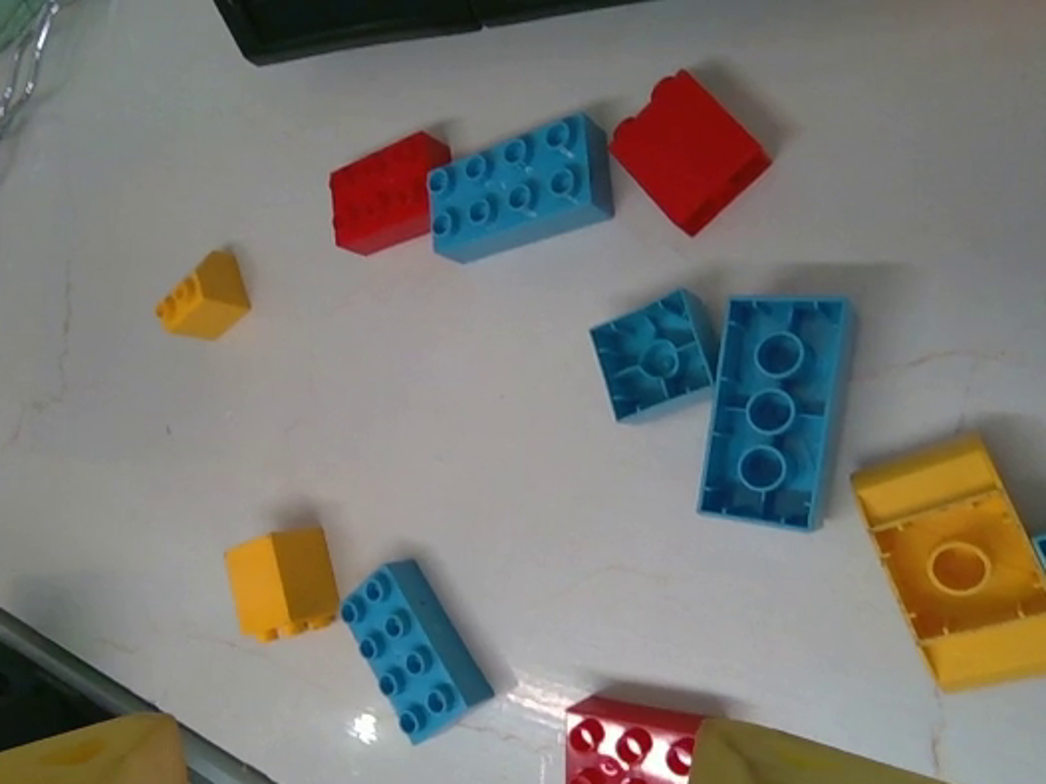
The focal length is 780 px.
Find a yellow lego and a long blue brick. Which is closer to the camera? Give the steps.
Yellow lego: pixel (207, 302), depth ≈ 35.6 cm
Long blue brick: pixel (538, 187), depth ≈ 26.3 cm
Comparison: 26.3 < 35.6
Closer to the camera: long blue brick
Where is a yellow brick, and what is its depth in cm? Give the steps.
Location: (975, 596)
Edges: (913, 455), (1012, 678)
Apparent span = √((1012 − 913)² + (678 − 455)²) = 244 px
True span ≈ 5.9 cm
Distance from the camera = focal length × true span ÷ apparent span = 780 × 5.9 ÷ 244 = 18.9 cm
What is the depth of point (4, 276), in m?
0.521
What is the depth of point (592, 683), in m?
0.272
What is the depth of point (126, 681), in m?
0.439
